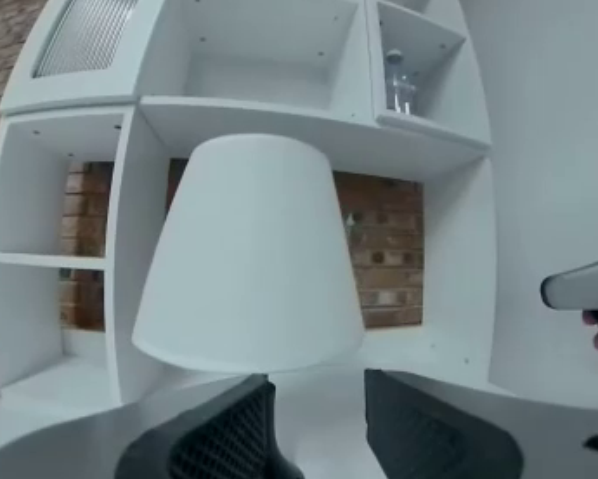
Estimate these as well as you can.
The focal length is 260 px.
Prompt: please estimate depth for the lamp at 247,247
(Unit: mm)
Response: Close to 170 mm.

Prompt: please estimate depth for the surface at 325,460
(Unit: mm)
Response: Close to 294 mm.

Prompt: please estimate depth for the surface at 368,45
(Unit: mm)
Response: Close to 426 mm.

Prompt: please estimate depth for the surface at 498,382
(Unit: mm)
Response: Close to 695 mm.

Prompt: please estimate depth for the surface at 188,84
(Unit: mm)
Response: Close to 596 mm.

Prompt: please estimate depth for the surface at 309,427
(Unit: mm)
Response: Close to 368 mm.

